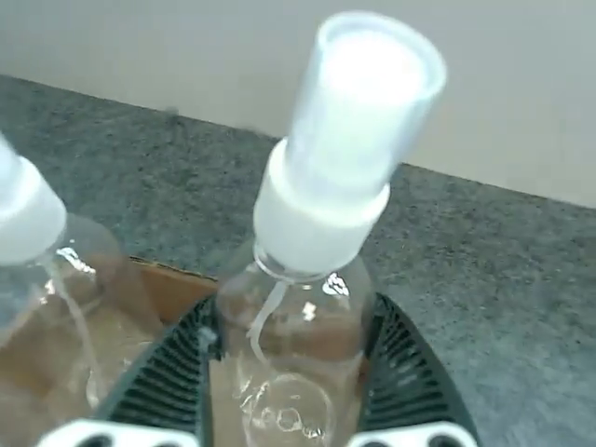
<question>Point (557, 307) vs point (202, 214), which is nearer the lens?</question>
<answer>point (557, 307)</answer>
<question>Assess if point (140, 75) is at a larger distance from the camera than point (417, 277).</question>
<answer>yes</answer>
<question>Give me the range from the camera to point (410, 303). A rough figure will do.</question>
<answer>about 9 in</answer>
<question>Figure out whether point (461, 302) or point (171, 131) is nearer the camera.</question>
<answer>point (461, 302)</answer>
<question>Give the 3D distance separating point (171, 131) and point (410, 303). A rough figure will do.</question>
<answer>about 8 in</answer>
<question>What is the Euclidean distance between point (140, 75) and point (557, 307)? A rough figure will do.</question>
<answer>about 12 in</answer>
